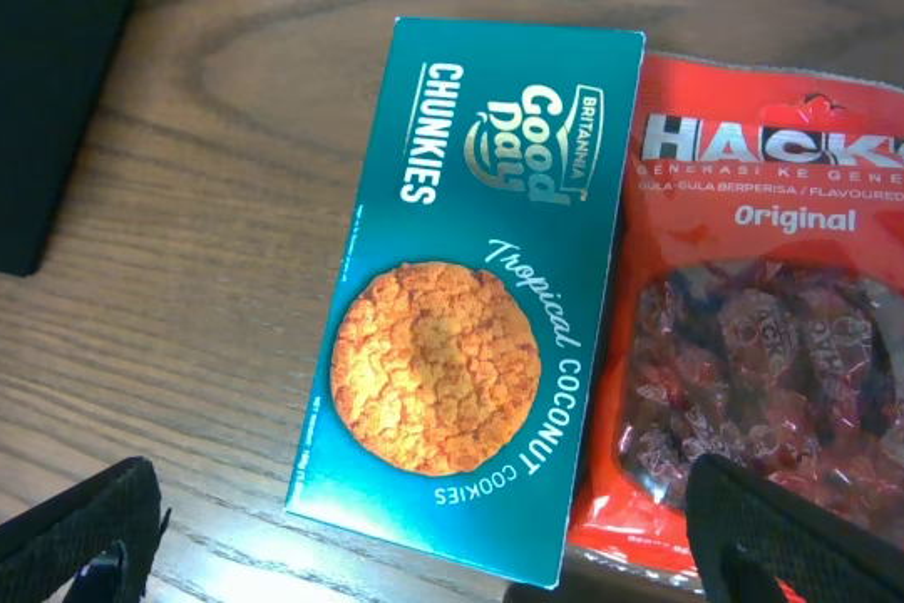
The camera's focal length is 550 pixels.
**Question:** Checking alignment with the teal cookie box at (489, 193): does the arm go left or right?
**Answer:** Right.

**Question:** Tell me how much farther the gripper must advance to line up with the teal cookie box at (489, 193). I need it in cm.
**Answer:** 8.8 centimetres.

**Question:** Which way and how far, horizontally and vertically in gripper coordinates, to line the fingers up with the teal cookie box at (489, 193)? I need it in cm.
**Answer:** 2.2 centimetres right, 3.3 centimetres up.

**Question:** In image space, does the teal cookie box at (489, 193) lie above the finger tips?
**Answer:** Yes.

